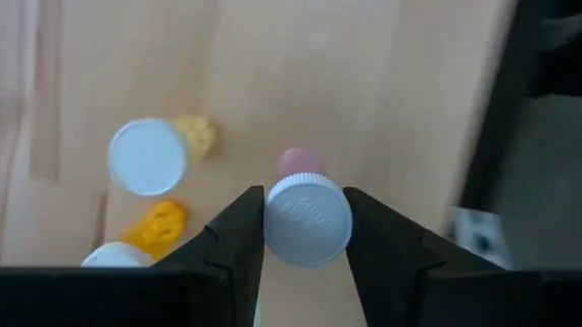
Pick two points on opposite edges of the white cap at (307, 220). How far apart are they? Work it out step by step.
True size ~ 2.6 cm
Endpoints: (307, 173), (307, 267)
Apparent size = 267 - 173 = 94 px
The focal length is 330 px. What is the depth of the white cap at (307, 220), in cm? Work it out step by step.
Distance from the camera = focal length * true size / apparent size = 330 * 2.6 / 94 = 9.1 cm
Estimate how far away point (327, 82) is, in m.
0.167
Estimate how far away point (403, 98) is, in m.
0.168
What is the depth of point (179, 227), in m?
0.170
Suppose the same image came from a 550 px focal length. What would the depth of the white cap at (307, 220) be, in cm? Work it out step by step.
Distance from the camera = focal length * true size / apparent size = 550 * 2.6 / 94 = 15.2 cm
